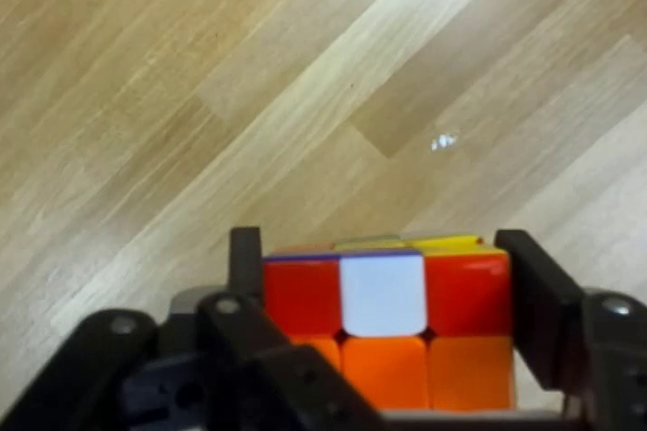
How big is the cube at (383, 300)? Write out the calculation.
Physical size ≈ 1.8 cm
Edges: (382, 251), (384, 336)
Apparent size = √((384 − 382)² + (336 − 251)²) = 85 px
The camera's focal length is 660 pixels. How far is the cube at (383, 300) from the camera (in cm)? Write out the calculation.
Distance from the camera = focal length × physical size / apparent size = 660 × 1.8 / 85 = 14.0 cm
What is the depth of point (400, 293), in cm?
14.4
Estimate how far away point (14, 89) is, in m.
0.283
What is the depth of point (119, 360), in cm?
10.5
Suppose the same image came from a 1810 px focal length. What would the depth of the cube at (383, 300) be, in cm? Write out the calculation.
Distance from the camera = focal length × physical size / apparent size = 1810 × 1.8 / 85 = 38.3 cm
